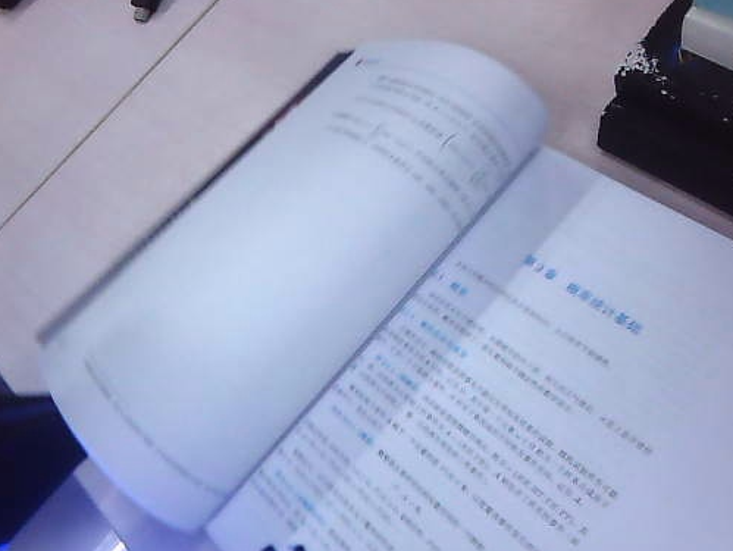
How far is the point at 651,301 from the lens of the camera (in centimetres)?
30.1

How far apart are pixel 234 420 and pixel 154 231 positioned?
18.4cm

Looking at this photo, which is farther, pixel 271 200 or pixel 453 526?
pixel 271 200

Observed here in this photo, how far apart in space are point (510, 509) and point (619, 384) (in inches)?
2.80

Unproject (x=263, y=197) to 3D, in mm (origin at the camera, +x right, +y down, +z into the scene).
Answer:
(-53, -40, 344)

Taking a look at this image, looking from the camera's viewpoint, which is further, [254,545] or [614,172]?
[614,172]

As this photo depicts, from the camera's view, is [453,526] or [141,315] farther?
[141,315]

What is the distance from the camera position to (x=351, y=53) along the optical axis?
0.449 metres

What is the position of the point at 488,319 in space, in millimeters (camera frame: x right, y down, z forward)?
(58, 21, 320)

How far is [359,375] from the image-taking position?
32.5 centimetres

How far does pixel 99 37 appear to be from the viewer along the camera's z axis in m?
0.548

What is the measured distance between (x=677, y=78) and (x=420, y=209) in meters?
0.130

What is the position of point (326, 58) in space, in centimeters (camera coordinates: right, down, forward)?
(-2.7, -14.6, 45.5)

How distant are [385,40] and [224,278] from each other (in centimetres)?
21.4

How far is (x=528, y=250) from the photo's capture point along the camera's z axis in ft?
1.081

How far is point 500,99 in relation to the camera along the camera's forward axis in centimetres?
34.5

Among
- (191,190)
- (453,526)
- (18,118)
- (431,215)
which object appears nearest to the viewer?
(453,526)

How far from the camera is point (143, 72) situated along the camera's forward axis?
511 mm

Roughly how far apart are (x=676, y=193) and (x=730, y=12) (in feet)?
0.277

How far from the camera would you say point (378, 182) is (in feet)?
1.061

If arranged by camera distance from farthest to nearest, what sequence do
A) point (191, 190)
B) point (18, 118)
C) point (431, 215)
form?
point (18, 118)
point (191, 190)
point (431, 215)

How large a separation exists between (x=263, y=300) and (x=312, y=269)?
0.089 ft

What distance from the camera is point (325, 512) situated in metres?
0.304
